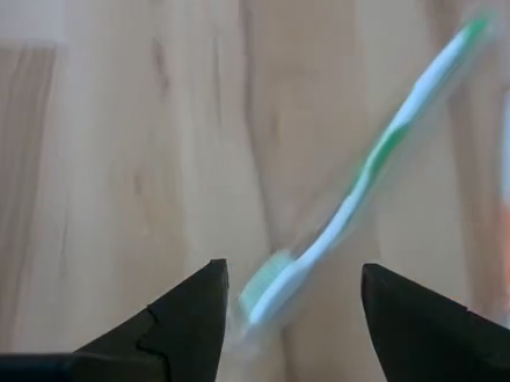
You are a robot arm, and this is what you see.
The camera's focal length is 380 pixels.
> How much reach is still needed along the approach axis to get level with the green toothbrush near (351,208) (mm)? Use a full sentence.
The forward distance from the fingertips along the tool axis to the green toothbrush near (351,208) is 67 millimetres.
> What side-to-side motion aligns the claw with the green toothbrush near (351,208) (mm)? Use a full sentence.
With respect to the gripper tips, the lateral displacement of the green toothbrush near (351,208) is 31 millimetres to the right.
